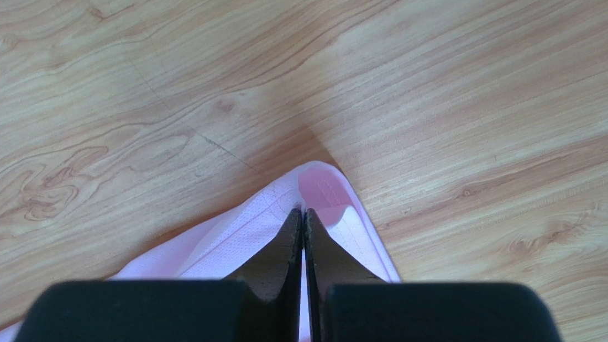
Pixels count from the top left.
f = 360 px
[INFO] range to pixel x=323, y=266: 85 millimetres
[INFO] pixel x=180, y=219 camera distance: 237 millimetres
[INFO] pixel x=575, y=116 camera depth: 206 millimetres
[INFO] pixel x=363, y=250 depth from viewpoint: 222 millimetres
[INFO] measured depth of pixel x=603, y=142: 212 millimetres
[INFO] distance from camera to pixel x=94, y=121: 214 millimetres
